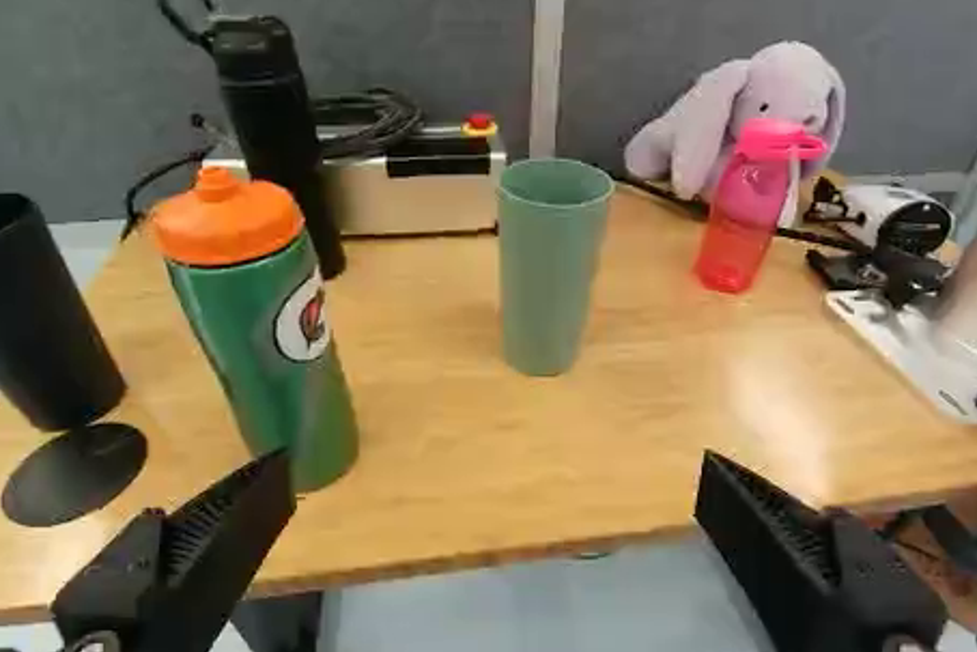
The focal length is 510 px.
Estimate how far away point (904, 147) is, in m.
0.92
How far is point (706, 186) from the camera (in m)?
0.68
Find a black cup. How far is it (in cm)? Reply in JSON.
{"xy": [3, 308], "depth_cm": 33.6}
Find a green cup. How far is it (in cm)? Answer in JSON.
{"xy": [556, 265], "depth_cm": 38.8}
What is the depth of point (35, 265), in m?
0.34
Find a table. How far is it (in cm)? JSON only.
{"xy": [650, 435], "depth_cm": 41.7}
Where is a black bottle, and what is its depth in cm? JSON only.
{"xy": [274, 132], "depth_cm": 48.1}
